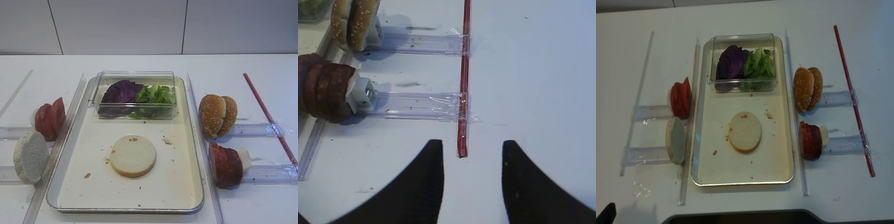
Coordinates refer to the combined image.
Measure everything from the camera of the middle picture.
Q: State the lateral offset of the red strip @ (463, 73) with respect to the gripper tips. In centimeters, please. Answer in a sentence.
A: The left/right displacement of the red strip @ (463, 73) relative to the tool tip is 1.1 cm left.
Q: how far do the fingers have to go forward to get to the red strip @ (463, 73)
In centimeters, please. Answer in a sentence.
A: Projected onto the approach axis, the distance from the fingertips to the red strip @ (463, 73) comes to 25.2 cm.
